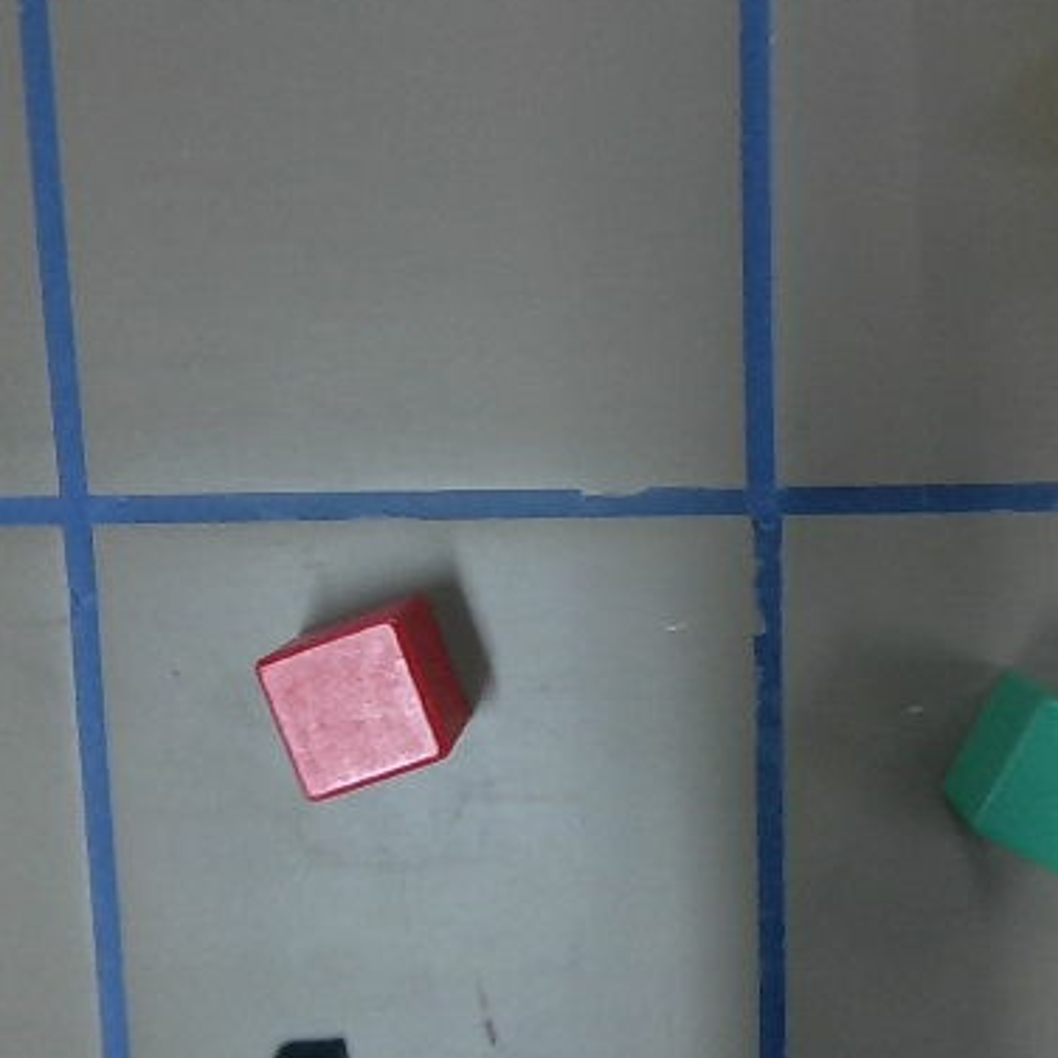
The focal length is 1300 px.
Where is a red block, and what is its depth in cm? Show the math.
Pixel: (364, 693)
Opposite edges: (283, 733), (452, 665)
Apparent span = √((452 − 283)² + (733 − 665)²) = 182 px
Actual span ≈ 6.1 cm
Distance = focal length × actual span ÷ apparent span = 1300 × 6.1 ÷ 182 = 43.6 cm
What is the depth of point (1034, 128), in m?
0.43
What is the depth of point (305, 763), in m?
0.41
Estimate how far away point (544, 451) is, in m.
0.45
